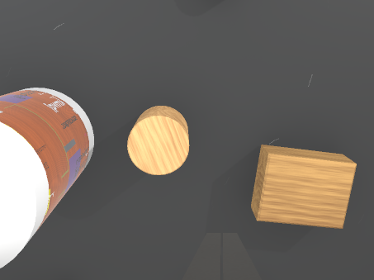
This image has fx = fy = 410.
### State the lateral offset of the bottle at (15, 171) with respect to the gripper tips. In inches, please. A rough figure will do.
3 inches to the left or so.

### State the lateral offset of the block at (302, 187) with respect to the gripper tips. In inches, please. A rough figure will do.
2 inches to the right or so.

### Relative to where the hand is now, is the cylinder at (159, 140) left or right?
Left.

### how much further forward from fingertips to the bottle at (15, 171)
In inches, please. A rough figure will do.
Looks like 1 inch.

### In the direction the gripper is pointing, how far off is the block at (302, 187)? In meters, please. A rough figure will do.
Something like 0.13 meters.

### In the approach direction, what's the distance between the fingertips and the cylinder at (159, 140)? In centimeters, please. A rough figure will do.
That'd be 10 centimeters.

